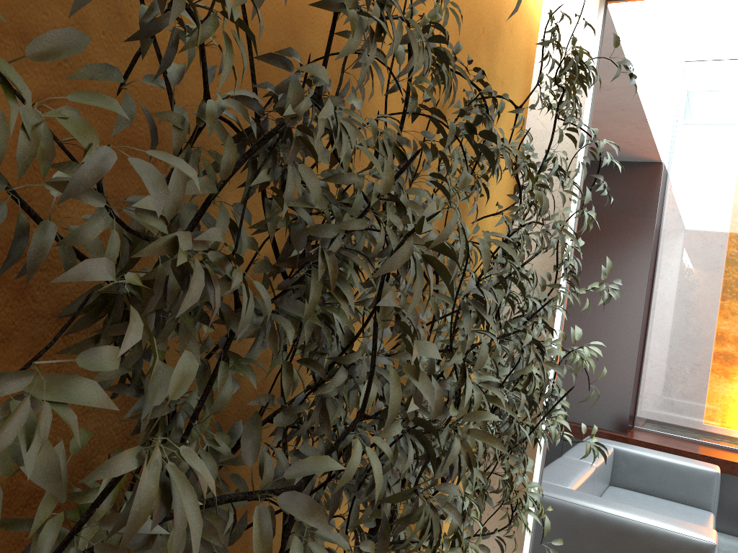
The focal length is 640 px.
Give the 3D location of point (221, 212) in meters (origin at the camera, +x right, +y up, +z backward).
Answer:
(-0.20, 0.09, -0.88)

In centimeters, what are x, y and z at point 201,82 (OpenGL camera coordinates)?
(-31, 36, -118)

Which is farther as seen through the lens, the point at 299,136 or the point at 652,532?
the point at 652,532

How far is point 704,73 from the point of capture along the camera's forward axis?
591cm

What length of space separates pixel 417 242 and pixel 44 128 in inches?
26.1

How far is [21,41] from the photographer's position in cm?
89

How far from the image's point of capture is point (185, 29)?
2.92ft

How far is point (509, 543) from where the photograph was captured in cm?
279

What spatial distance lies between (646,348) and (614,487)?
1.80m

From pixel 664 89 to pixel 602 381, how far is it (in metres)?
2.52

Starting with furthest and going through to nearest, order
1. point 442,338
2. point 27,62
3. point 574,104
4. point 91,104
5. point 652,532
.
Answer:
point 652,532 > point 574,104 > point 442,338 > point 27,62 > point 91,104

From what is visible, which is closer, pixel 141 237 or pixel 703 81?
pixel 141 237

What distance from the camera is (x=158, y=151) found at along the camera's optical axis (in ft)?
2.01

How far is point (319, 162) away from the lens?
3.28 ft

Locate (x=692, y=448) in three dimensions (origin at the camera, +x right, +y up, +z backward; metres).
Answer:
(2.73, -1.45, -5.38)

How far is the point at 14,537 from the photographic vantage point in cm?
97

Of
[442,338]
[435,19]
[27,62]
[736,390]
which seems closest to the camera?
[27,62]

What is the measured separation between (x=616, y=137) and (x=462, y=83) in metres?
3.27

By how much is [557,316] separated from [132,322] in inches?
99.2

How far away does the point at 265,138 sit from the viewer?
0.94 metres

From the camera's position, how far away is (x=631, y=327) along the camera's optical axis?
559 centimetres

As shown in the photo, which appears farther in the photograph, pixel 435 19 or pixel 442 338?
pixel 442 338

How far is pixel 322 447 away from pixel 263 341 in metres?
0.33
